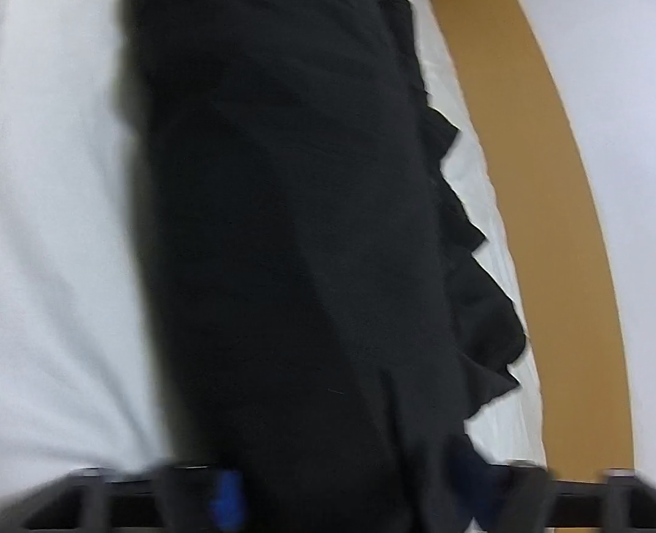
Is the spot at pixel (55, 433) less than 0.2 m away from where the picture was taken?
yes
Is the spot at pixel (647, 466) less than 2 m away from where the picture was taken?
yes
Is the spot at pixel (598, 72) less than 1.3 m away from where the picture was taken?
yes
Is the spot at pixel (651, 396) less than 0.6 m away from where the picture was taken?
no
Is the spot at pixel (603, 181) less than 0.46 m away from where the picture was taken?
no
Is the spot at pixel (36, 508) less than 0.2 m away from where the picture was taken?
yes
